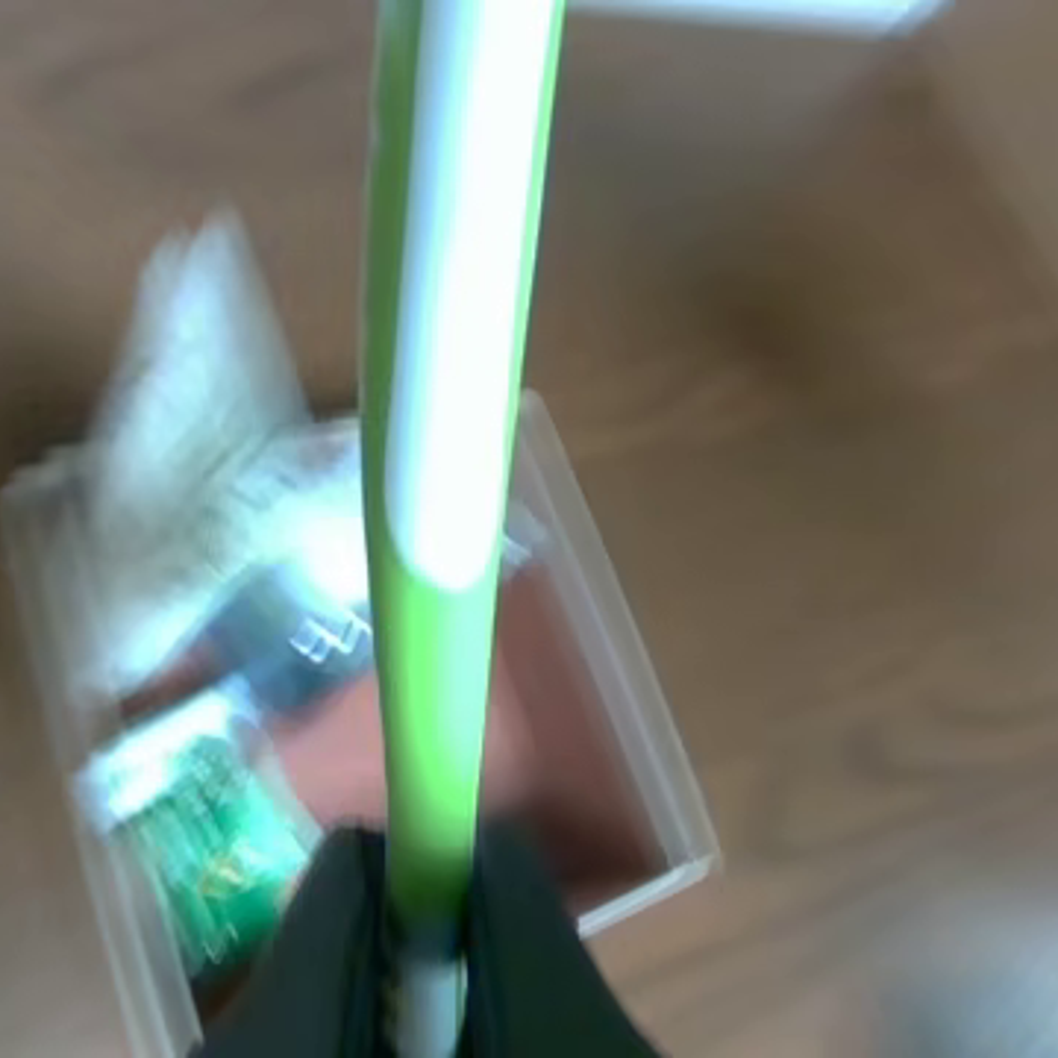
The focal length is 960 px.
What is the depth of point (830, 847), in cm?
47.6
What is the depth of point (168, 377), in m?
0.235
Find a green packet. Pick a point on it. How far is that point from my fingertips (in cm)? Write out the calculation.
Where the fingertips would meet: at (388, 870), depth ~ 9.5 cm
Green packet: at (186, 792), depth ~ 33.8 cm
Forward = object depth - fingertip depth = 33.8 - 9.5 = 24.3 cm
Right of the fingertips ~ -7.4 cm
Down from the fingertips ~ 5.8 cm
Total distance = sqrt(forward**2 + right**2 + down**2) = sqrt(24.3**2 + (-7.4)**2 + 5.8**2) = 26.1 cm
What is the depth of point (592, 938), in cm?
40.9
